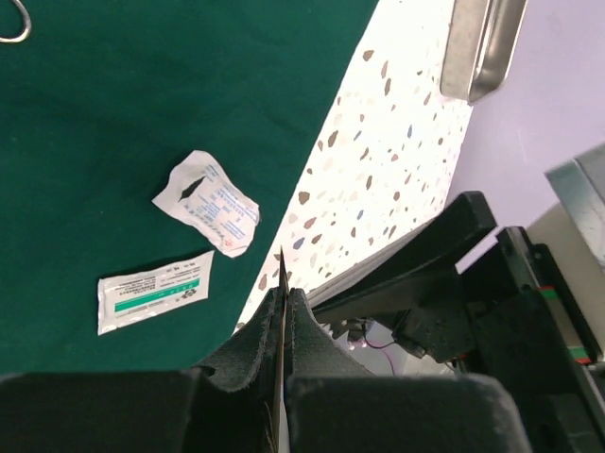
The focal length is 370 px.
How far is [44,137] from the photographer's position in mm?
194

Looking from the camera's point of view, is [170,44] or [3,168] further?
[170,44]

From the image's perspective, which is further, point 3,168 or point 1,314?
point 1,314

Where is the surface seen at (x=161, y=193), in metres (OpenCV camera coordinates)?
(-0.100, -0.024, 0.249)

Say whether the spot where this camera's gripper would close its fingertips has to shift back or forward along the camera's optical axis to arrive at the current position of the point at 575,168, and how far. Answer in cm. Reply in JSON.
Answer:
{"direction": "back", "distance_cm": 3.2}

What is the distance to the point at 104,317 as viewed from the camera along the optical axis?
0.853 feet

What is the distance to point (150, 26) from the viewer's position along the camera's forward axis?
212 mm

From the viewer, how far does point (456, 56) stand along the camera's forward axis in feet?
1.645

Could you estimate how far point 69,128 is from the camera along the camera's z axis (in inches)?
7.92

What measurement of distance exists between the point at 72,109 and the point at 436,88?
47.2 cm

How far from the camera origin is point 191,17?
0.227 m

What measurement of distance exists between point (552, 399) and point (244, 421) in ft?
0.410

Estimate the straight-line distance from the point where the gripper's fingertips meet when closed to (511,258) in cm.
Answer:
10.1

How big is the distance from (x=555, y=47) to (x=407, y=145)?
313 millimetres

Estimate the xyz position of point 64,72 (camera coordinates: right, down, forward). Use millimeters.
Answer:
(-127, -82, 190)

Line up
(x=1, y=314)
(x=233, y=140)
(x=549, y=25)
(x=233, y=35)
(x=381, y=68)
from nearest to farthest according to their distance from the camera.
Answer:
(x=1, y=314) → (x=233, y=35) → (x=233, y=140) → (x=381, y=68) → (x=549, y=25)

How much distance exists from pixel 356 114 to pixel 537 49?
0.418 meters

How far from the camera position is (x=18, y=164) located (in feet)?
0.624

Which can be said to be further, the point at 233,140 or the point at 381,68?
the point at 381,68

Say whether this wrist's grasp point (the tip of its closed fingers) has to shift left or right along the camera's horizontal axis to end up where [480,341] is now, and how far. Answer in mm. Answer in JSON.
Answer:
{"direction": "right", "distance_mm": 91}

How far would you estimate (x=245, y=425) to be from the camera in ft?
0.168

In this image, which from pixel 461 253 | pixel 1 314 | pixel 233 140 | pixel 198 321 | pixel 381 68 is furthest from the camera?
pixel 381 68

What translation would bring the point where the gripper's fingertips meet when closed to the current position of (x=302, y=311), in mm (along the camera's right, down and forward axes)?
(6, 1, -36)

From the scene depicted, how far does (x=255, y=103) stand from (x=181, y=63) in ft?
0.228

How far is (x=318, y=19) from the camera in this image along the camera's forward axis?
305 mm

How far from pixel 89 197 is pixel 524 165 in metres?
0.696

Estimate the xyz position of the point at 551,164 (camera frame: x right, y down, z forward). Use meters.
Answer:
(0.425, -0.114, 0.638)
